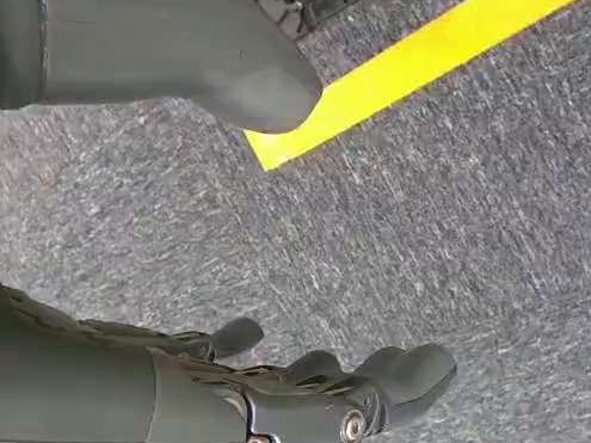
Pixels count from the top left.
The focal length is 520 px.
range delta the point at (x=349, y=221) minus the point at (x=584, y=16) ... 17.1 cm
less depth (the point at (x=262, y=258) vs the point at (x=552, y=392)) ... The point at (x=552, y=392)
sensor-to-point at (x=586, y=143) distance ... 57.4 cm
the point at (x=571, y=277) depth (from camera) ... 61.7 cm
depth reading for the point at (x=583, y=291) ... 61.6 cm
